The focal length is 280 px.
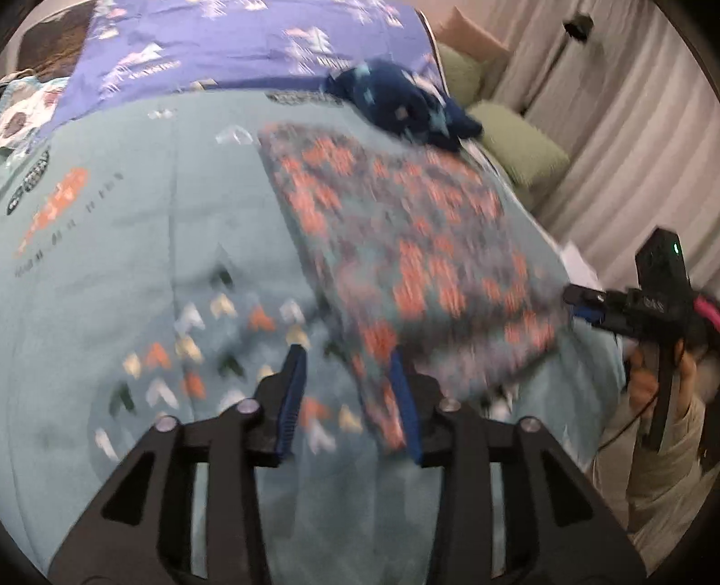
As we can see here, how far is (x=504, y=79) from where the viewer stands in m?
1.004

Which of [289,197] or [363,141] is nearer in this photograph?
[289,197]

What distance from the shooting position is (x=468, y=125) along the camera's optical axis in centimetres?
37.5

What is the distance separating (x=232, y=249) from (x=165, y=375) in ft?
0.307

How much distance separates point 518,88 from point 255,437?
164.3cm

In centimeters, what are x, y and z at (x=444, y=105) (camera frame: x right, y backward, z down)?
(14.4, -36.8, -30.6)

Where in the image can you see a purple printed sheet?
(224, 48)

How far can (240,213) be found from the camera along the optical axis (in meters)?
0.192

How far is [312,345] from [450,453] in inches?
4.05

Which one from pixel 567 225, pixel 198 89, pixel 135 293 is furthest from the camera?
pixel 567 225

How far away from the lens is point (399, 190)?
0.797 ft

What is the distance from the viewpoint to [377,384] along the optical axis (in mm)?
138

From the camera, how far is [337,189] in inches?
8.22

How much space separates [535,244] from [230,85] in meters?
0.738

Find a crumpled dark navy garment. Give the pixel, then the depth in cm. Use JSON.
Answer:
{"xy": [405, 107], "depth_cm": 35.5}

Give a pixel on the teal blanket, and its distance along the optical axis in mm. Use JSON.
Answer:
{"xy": [133, 279], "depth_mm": 133}

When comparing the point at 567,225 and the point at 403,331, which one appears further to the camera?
the point at 567,225

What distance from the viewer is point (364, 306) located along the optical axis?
5.69 inches

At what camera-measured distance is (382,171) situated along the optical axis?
0.260 m

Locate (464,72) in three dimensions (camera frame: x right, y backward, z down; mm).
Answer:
(533, -975, -1076)
